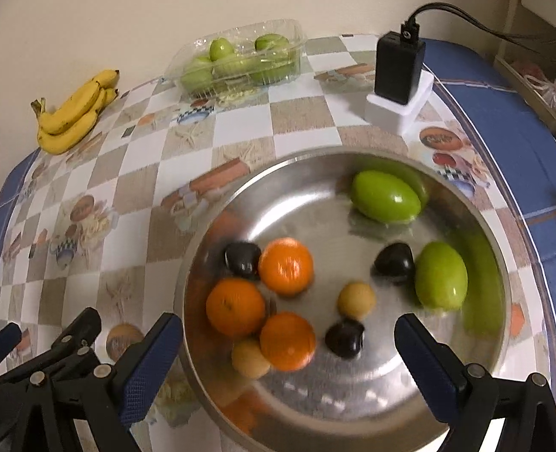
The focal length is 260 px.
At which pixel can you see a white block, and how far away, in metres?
(389, 112), 0.227 metres

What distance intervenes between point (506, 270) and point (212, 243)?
0.220m

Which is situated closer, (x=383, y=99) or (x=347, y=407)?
(x=347, y=407)

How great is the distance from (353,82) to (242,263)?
269mm

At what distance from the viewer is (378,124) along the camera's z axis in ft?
0.820

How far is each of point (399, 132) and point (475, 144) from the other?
9.6cm

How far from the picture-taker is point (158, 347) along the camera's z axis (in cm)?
8.1

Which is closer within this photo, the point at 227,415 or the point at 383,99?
the point at 227,415

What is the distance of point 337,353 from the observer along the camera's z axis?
0.148 m

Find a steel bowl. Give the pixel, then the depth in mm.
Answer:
(378,414), 135 mm

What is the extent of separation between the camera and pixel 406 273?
0.160 m

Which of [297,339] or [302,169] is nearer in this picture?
[297,339]

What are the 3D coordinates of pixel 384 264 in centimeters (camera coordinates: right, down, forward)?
(7.3, 2.5, 16.6)

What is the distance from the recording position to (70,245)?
0.837 ft

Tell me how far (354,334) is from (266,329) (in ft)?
0.180

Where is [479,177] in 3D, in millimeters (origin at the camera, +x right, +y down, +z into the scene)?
(201, -53, 202)

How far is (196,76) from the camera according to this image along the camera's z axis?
292mm

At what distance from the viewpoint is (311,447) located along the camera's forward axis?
11.8 cm

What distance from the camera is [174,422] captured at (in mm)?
151
